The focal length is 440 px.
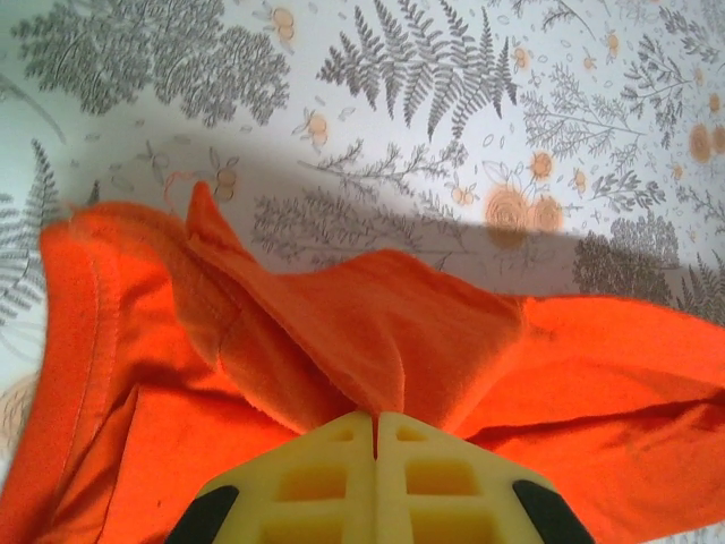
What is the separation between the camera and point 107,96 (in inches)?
8.00

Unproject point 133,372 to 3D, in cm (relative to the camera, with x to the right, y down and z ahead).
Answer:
(-10.7, 4.6, 20.1)

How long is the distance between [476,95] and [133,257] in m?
0.242

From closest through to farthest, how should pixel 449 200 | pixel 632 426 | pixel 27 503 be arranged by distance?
pixel 27 503, pixel 449 200, pixel 632 426

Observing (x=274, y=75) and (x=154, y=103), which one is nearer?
(x=154, y=103)

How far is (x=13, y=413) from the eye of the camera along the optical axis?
7.33 inches

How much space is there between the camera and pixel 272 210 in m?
0.239

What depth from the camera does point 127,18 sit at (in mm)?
207

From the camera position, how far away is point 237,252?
202 millimetres

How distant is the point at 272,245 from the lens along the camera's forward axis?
23.9cm

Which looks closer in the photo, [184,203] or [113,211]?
[113,211]

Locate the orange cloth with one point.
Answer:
(374, 329)

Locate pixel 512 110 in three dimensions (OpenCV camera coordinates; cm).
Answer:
(10.8, -11.9, 32.3)

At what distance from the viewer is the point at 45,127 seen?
0.192 meters

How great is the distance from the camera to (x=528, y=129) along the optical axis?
330 mm

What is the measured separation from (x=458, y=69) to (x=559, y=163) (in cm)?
11.3

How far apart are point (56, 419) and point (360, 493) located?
18.4 cm

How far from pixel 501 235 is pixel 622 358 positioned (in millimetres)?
141
